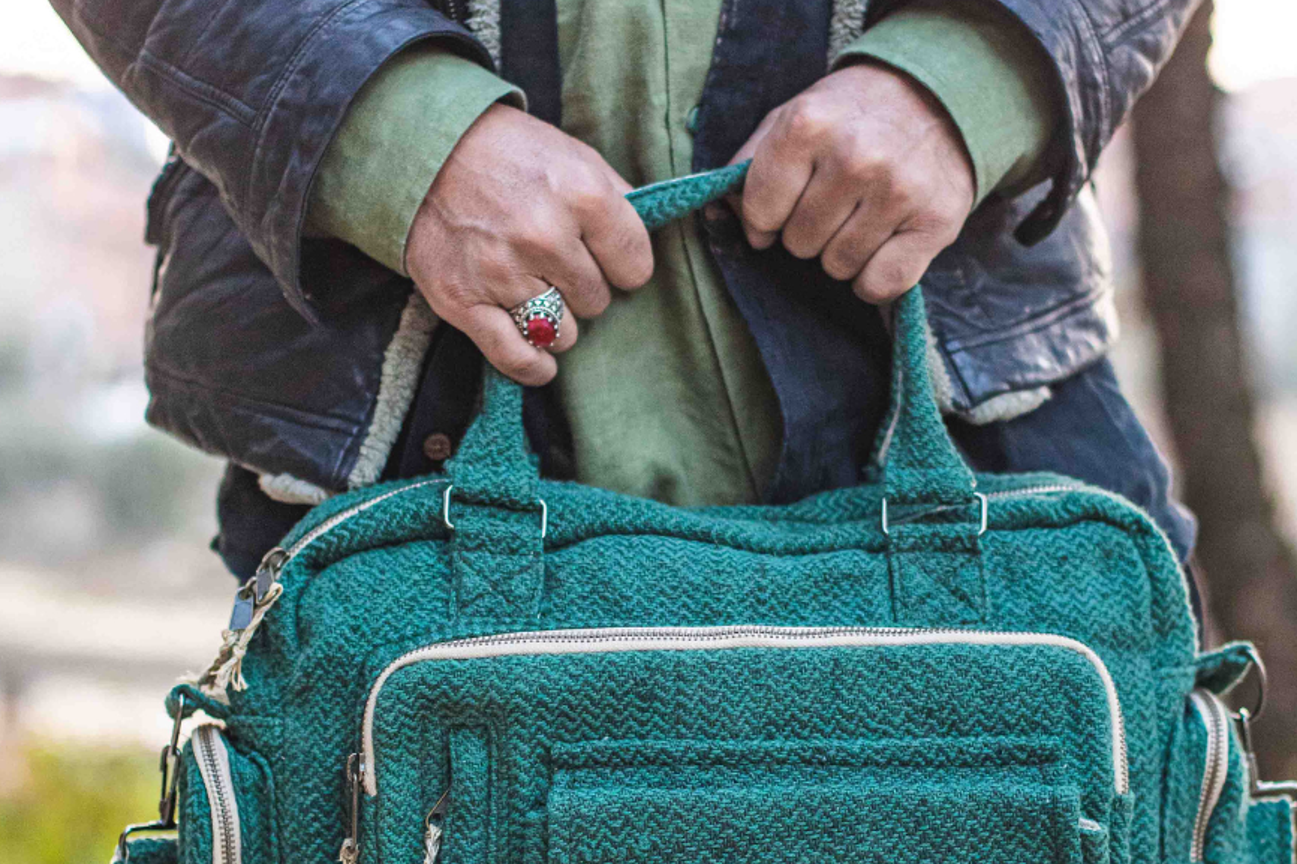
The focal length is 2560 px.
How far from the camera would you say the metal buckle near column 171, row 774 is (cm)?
103.2
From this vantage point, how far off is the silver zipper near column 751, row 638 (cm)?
98.0
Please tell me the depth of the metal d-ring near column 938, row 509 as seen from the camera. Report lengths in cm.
100.9
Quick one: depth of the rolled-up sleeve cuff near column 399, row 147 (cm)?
97.9
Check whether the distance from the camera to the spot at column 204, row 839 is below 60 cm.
No.
